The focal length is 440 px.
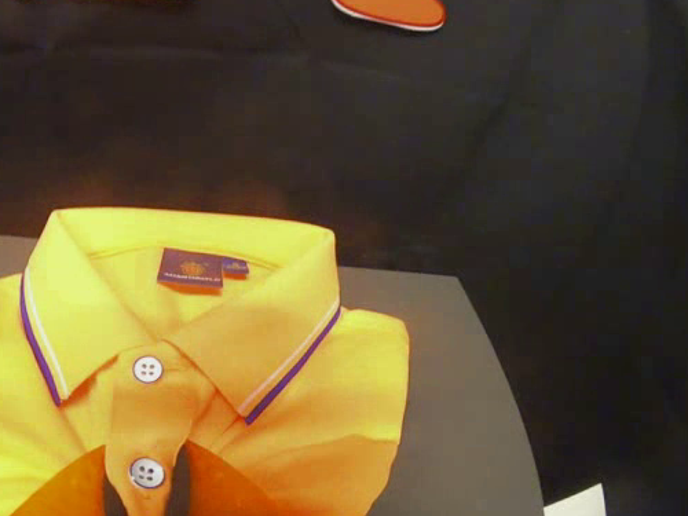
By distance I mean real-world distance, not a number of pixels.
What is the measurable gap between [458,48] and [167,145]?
1.754 ft

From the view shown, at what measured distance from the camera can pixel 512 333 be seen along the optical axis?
1.149m

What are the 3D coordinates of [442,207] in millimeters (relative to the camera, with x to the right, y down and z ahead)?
(202, -109, 856)

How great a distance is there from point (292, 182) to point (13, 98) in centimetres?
47.7

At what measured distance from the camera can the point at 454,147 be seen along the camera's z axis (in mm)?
780

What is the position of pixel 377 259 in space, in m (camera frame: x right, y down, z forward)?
(0.070, 0.003, 0.896)

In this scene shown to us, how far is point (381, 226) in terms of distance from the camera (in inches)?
33.33

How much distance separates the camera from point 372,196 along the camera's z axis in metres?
0.798

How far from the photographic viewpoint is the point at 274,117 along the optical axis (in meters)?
0.651

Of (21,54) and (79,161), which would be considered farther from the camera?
(79,161)

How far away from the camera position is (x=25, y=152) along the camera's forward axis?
0.544 meters

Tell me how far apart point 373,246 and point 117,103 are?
1.795 ft

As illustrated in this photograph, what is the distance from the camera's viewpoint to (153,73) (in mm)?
544

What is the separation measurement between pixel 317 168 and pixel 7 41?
542mm

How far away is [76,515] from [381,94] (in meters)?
0.718

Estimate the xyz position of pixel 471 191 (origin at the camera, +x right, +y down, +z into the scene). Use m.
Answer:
(0.266, -0.142, 0.852)

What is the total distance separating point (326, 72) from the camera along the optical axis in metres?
0.629

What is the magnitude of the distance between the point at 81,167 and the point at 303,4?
0.459 m

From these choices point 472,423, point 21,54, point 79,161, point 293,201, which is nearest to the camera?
point 472,423

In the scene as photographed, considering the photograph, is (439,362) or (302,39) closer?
(439,362)

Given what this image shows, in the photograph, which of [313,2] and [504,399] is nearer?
[504,399]

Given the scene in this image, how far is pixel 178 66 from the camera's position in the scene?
1.807 feet

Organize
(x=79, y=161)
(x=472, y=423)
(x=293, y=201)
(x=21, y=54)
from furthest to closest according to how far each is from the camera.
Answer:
(x=293, y=201) > (x=79, y=161) > (x=21, y=54) > (x=472, y=423)
